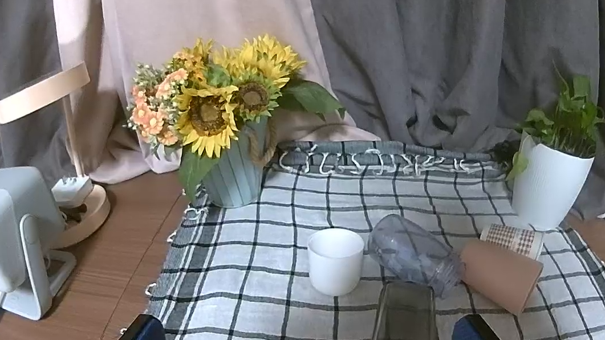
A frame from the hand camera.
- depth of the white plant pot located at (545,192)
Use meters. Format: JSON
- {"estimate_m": 0.484}
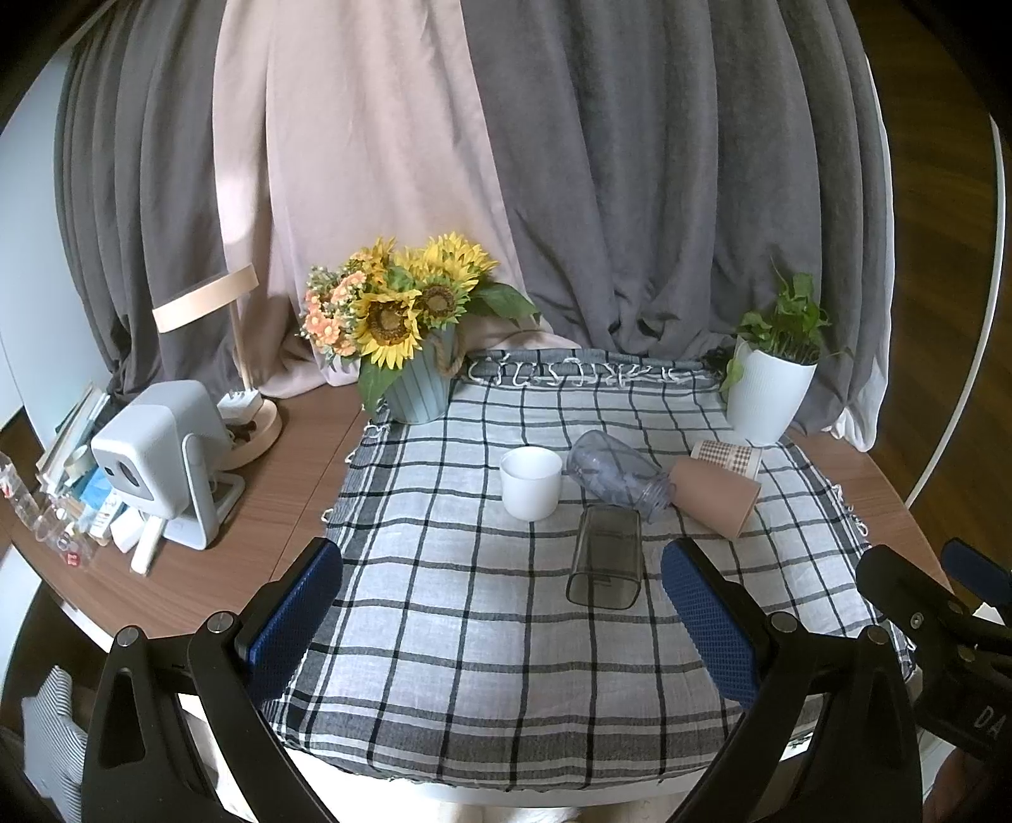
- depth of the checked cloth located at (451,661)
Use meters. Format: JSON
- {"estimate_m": 0.300}
